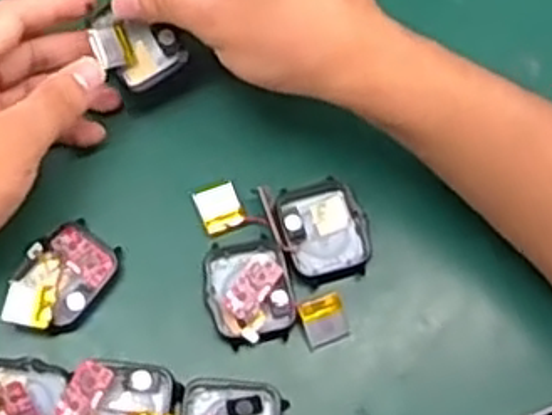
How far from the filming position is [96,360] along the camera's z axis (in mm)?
413

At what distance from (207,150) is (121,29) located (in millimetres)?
70

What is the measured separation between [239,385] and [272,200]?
0.09 meters

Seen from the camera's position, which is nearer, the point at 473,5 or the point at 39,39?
the point at 39,39

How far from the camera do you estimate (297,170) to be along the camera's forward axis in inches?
17.65

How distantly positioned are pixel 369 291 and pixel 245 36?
0.13 meters

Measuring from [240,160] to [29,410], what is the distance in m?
0.15

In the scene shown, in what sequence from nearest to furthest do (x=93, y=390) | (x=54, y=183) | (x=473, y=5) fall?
(x=93, y=390) < (x=54, y=183) < (x=473, y=5)

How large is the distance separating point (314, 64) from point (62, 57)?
0.12 meters

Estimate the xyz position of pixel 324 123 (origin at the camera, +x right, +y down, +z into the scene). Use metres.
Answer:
(0.023, -0.040, 0.455)

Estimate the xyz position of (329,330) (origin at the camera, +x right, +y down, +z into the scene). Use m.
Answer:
(0.024, 0.054, 0.426)

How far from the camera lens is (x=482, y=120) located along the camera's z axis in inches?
15.16

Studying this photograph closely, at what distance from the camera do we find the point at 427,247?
0.44 metres

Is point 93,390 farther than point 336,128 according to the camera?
No

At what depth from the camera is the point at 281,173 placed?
0.45m

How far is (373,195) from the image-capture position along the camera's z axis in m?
0.44

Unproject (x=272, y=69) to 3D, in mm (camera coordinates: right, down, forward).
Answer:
(-1, -58, 400)

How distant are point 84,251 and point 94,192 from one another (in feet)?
0.11

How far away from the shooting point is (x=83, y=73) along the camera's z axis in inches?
16.16

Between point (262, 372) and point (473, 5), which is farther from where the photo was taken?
point (473, 5)

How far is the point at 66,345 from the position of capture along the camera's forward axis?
42.2 cm

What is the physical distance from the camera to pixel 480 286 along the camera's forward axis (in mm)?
435

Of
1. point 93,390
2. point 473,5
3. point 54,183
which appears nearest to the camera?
point 93,390
